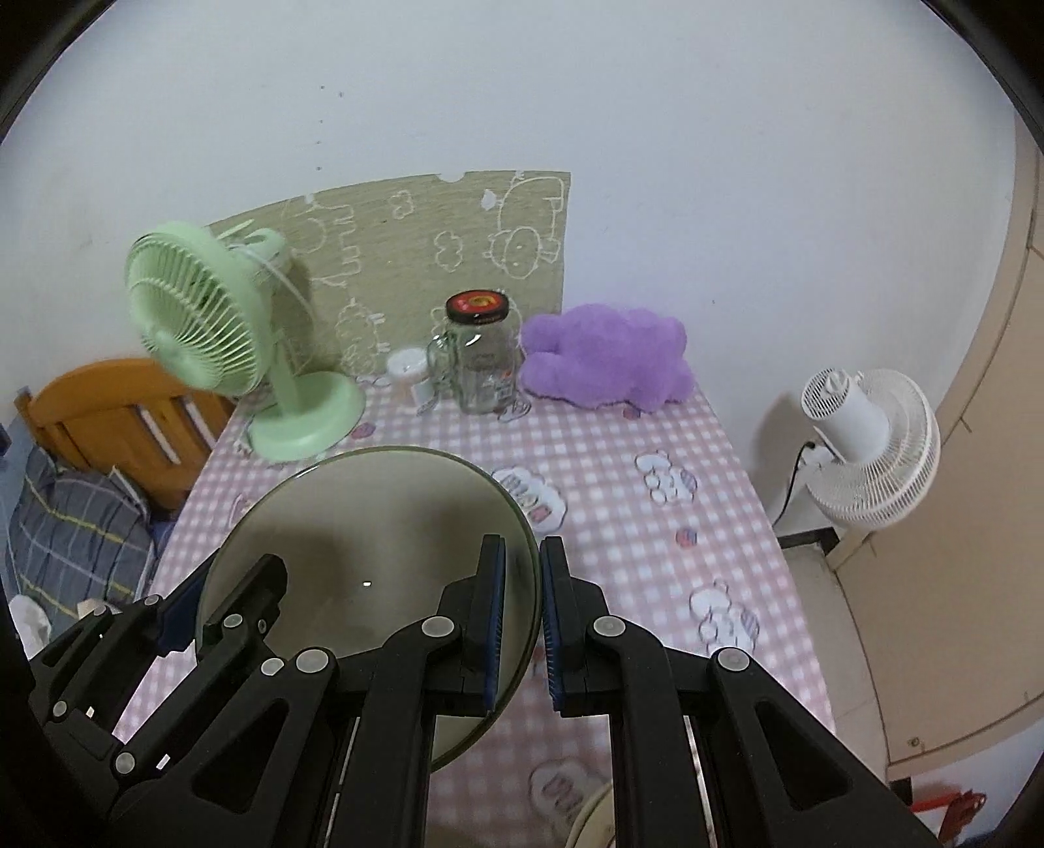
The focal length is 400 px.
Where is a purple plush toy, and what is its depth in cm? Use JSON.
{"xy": [596, 354], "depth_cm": 47.1}
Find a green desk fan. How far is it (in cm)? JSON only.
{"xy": [201, 289], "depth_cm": 23.7}
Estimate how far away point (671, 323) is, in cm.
48.4
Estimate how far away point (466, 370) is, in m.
0.452
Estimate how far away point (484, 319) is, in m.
0.408
